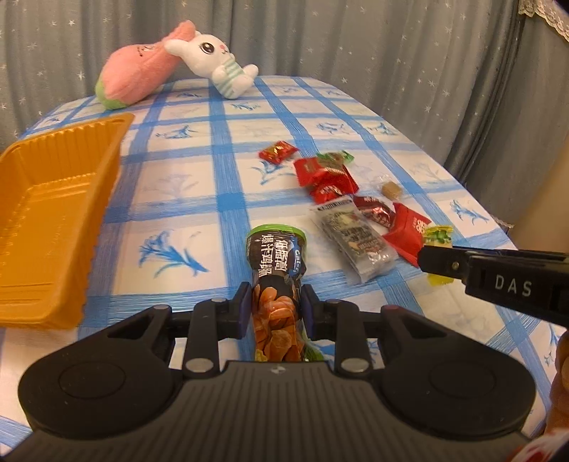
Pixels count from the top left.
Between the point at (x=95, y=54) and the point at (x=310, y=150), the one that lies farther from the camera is the point at (x=95, y=54).
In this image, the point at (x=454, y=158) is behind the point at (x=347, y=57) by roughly 15 in.
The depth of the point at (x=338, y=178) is 11 in.
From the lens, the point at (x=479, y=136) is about 40 in away.
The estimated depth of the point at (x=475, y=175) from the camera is 41 in.
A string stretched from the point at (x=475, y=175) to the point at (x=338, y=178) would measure 48 in.
